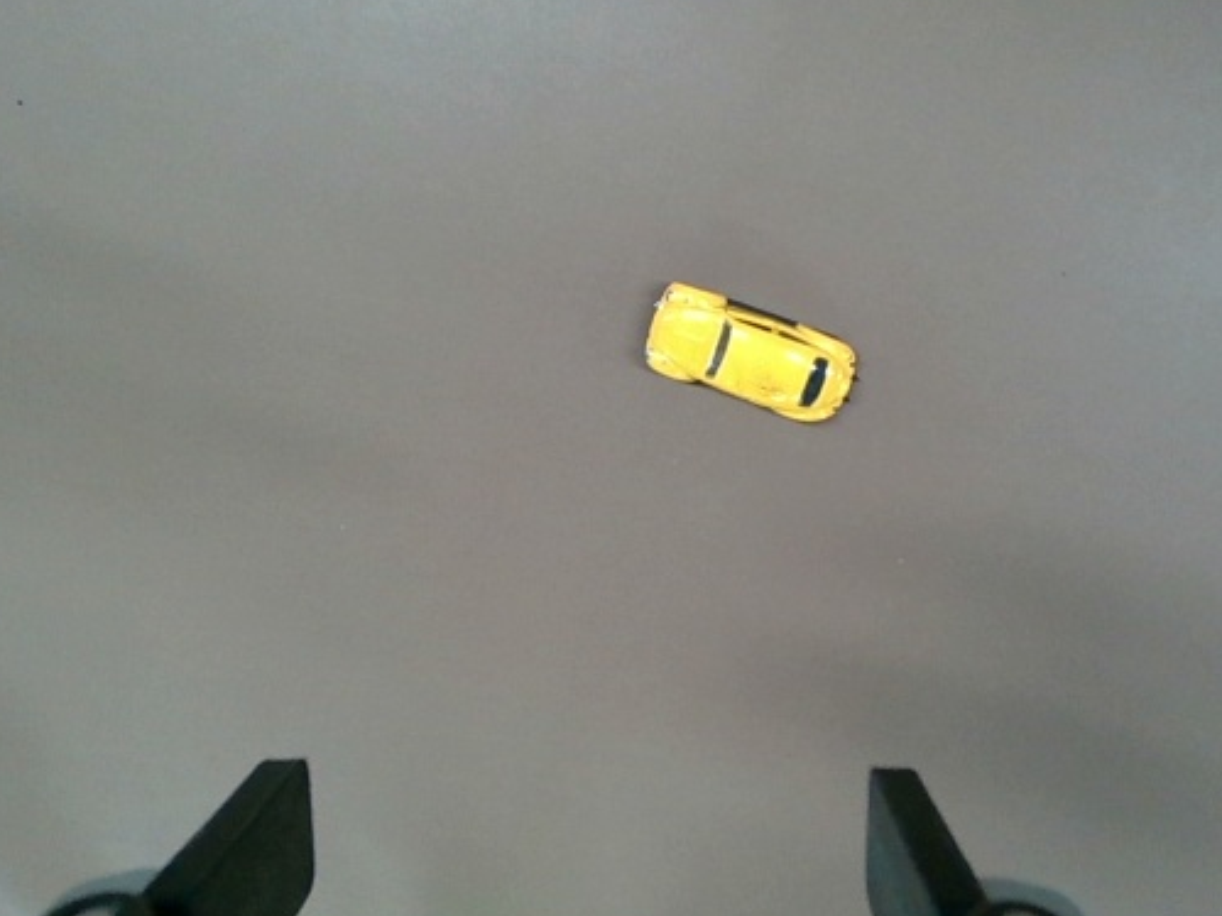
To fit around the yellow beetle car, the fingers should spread 4.5 cm.
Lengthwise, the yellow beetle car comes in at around 10.6 cm.
